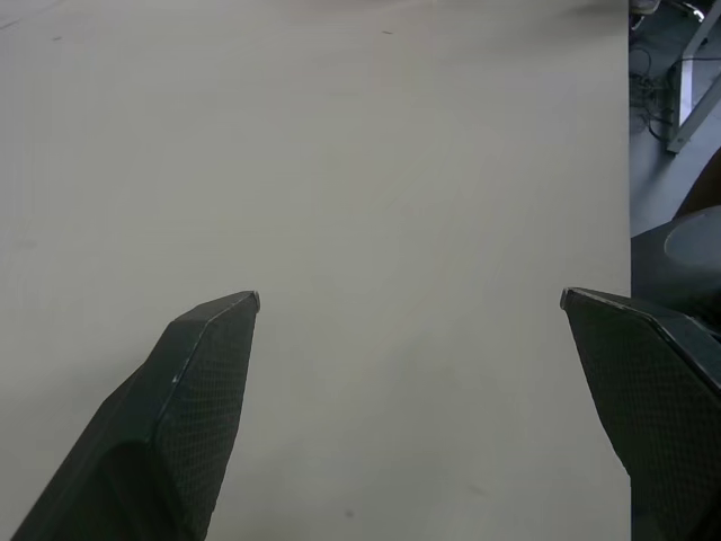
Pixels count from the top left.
The camera depth at the point at x=466, y=484 is 10.6 cm.
From the viewpoint of this photo, the point at x=631, y=446 is 7.5 cm away.
The point at x=607, y=322 is at a depth of 8.3 cm.
The point at x=608, y=398 lies at roughly 8.3 cm from the camera.
Looking through the camera, the point at x=590, y=384 is about 9.0 cm away.
